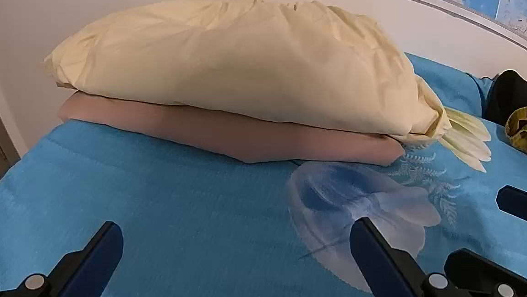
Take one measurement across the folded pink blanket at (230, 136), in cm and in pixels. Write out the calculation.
Actual size ~ 3.8 cm
Edges: (227, 156), (234, 114)
Apparent size = sqrt((234 - 227)**2 + (156 - 114)**2) = 43 px
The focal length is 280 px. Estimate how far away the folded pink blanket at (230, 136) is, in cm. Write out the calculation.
Depth = focal length * actual size / apparent size = 280 * 3.8 / 43 = 24.7 cm
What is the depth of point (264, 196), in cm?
22.3
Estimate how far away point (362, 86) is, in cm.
22.2
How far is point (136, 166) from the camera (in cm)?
24.6
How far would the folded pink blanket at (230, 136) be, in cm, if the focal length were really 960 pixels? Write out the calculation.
Depth = focal length * actual size / apparent size = 960 * 3.8 / 43 = 84.8 cm
